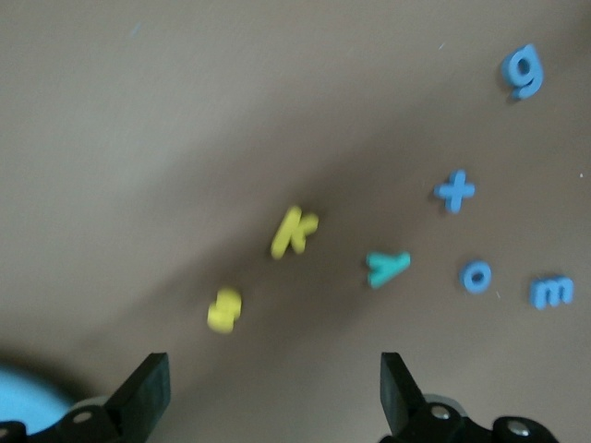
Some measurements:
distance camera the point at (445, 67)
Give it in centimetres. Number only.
25
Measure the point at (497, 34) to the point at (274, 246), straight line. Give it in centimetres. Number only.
22
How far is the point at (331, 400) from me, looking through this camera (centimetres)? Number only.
29
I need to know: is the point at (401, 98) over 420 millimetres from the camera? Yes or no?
no
